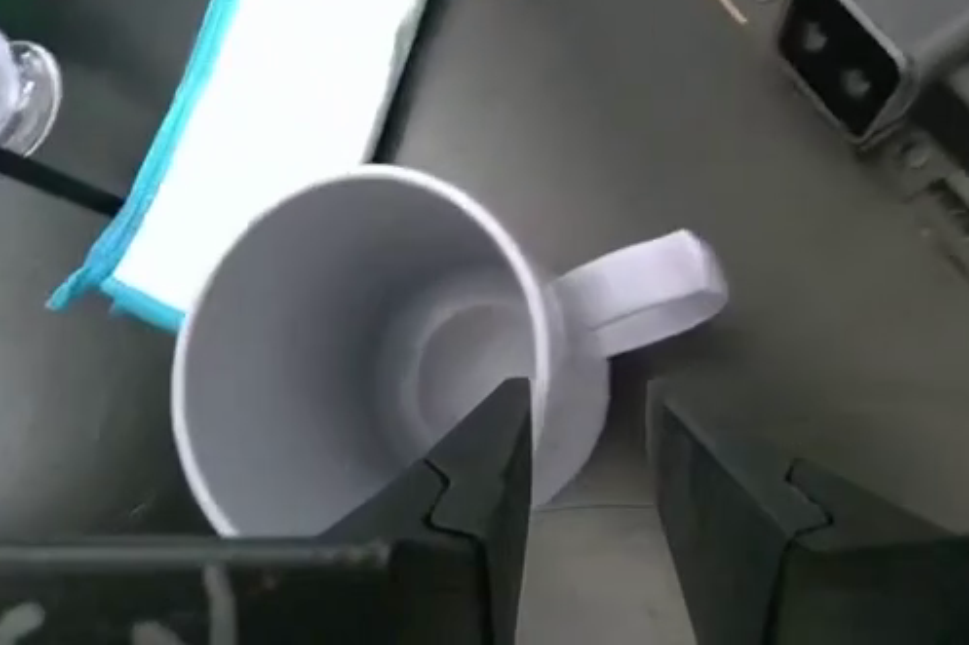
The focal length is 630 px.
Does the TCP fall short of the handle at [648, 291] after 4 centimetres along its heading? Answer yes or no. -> no
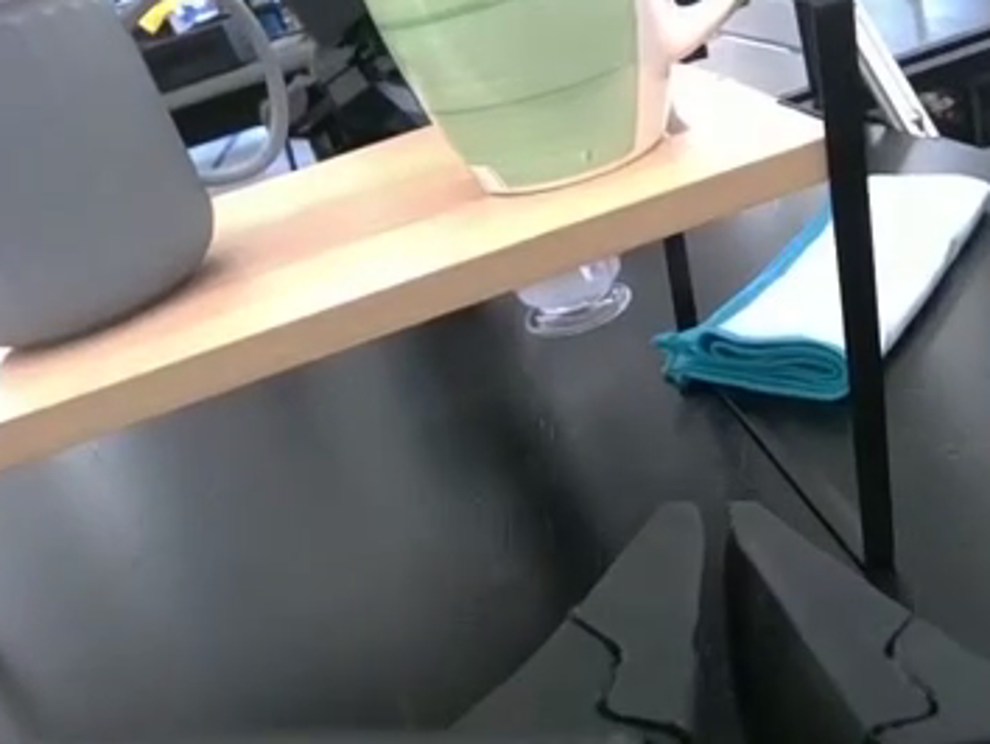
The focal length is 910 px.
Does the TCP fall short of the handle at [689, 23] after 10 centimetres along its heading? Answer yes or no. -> yes
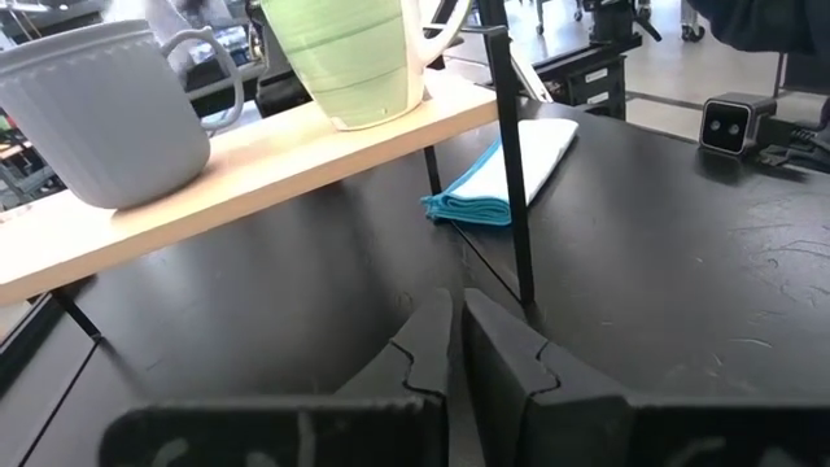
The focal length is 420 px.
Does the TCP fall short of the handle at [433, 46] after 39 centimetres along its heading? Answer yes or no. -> no
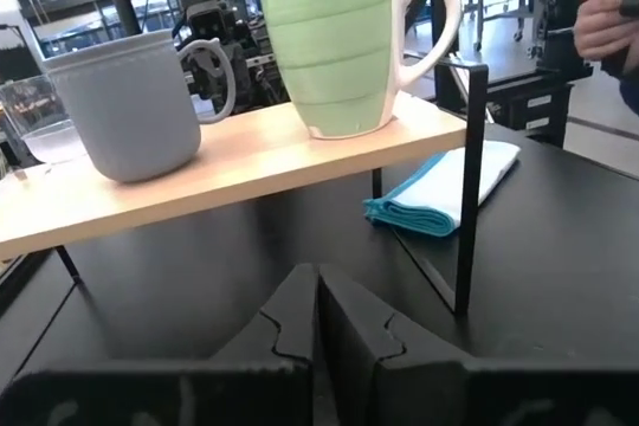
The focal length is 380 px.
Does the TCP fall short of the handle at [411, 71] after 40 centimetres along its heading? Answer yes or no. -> no
